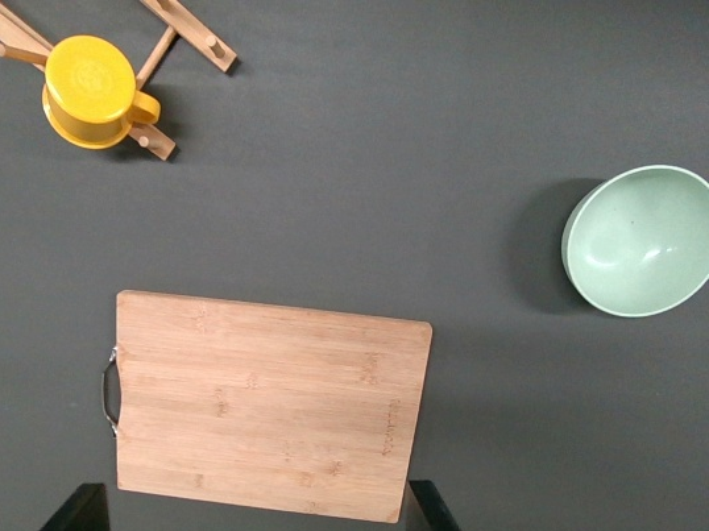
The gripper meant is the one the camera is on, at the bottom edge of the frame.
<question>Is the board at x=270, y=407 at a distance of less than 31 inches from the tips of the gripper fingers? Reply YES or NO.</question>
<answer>YES.</answer>
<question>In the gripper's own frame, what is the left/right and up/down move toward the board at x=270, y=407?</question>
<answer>0.5 inches left / 2.6 inches down.</answer>
